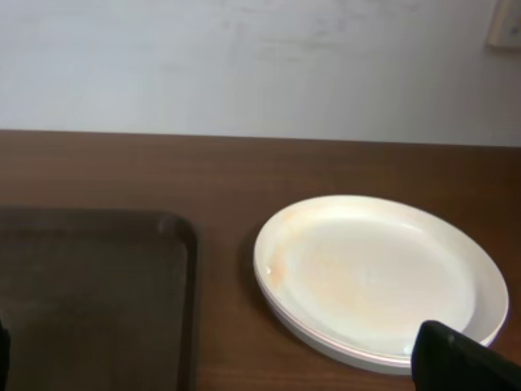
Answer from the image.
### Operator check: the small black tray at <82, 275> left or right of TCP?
The small black tray at <82, 275>? left.

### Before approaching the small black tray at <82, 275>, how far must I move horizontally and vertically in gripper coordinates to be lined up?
You'd move 0.107 metres left and 0.148 metres down.

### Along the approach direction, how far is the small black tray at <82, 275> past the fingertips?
Around 0.221 metres forward.

